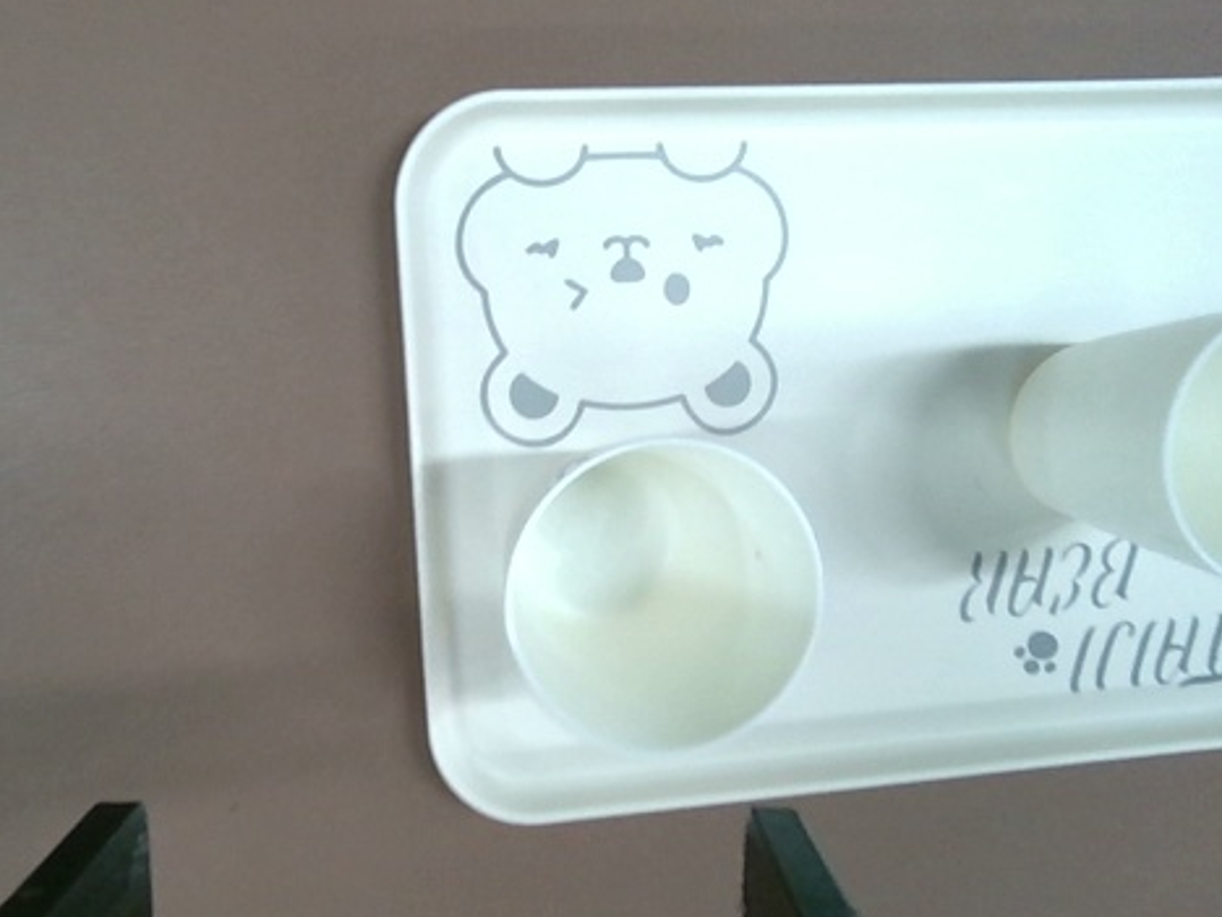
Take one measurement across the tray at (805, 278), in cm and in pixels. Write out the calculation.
Physical span ≈ 22.4 cm
Opposite edges: (864, 88), (882, 782)
Span in the image = sqrt((882 - 864)^2 + (782 - 88)^2) = 694 px
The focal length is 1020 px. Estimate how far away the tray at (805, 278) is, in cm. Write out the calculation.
Depth = focal length * physical span / span in the image = 1020 * 22.4 / 694 = 32.9 cm
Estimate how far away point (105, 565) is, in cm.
30.3
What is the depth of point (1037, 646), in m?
0.343
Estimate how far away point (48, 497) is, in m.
0.299
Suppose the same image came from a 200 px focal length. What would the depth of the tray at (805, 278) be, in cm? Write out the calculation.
Depth = focal length * physical span / span in the image = 200 * 22.4 / 694 = 6.5 cm
